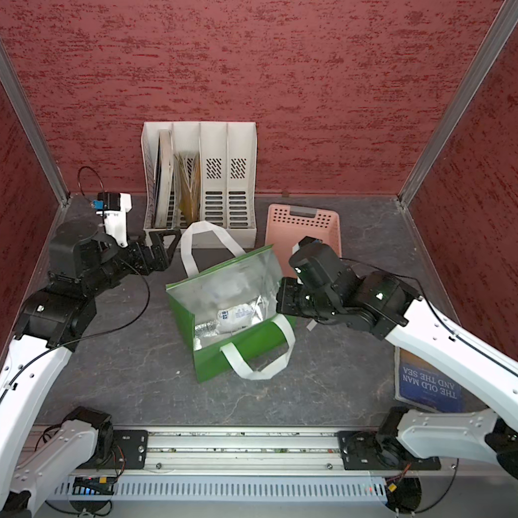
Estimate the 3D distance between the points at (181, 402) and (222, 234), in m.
0.396
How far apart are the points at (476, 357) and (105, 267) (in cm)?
51.2
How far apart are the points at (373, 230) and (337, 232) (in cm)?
19.0
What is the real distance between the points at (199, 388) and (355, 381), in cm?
37.1
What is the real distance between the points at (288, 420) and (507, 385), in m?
0.489
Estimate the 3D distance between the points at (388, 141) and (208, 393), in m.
0.891
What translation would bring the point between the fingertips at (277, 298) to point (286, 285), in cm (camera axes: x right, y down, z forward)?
0.1, -4.1, -10.0
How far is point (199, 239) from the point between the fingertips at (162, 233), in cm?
11.4
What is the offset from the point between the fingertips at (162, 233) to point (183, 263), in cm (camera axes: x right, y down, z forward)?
3.3, 6.6, 8.7
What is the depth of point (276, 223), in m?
1.132
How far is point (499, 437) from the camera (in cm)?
46.5
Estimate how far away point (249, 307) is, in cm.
92.7
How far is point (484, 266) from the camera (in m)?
0.907
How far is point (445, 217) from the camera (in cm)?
106.6
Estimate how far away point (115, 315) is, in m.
0.956
